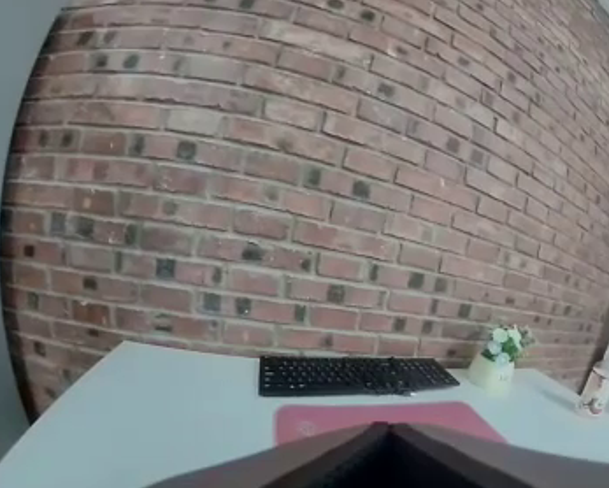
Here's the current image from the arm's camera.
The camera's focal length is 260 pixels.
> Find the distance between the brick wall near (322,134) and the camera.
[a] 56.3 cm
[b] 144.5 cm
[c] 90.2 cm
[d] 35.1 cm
[a] 56.3 cm
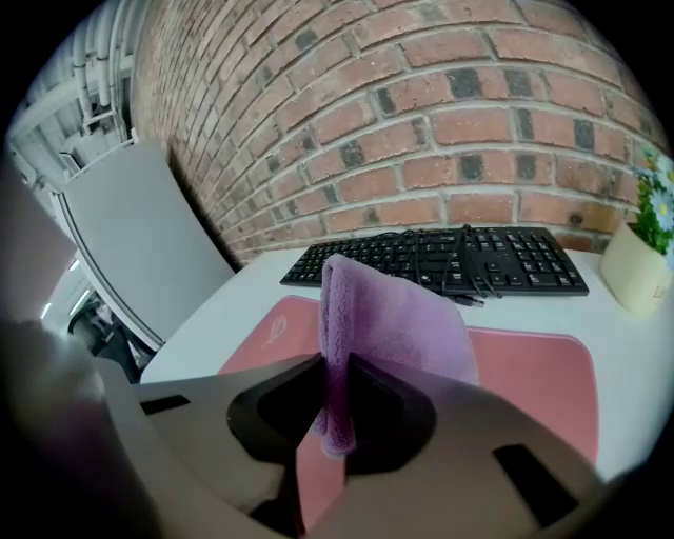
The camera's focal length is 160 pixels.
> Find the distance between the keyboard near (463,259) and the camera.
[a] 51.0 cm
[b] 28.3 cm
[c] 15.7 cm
[c] 15.7 cm
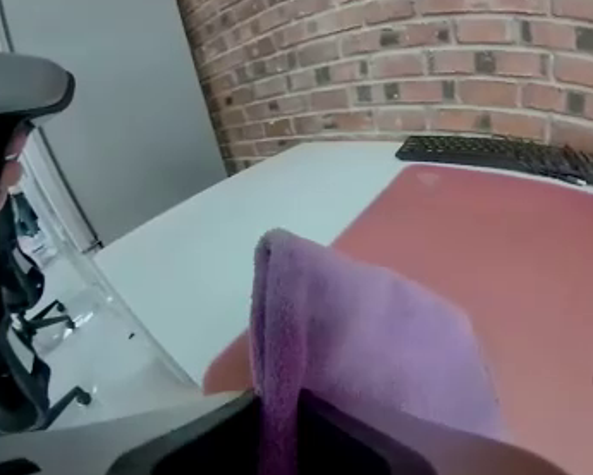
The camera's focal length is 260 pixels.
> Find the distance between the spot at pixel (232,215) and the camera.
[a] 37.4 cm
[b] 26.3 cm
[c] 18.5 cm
[a] 37.4 cm
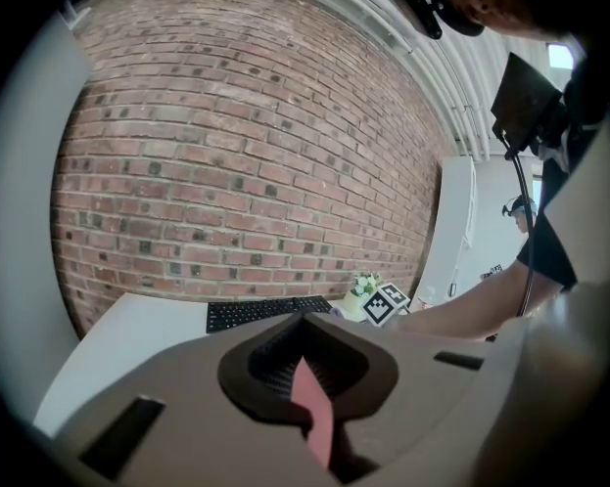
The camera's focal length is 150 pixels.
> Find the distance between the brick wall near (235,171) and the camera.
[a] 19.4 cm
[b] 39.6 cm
[b] 39.6 cm
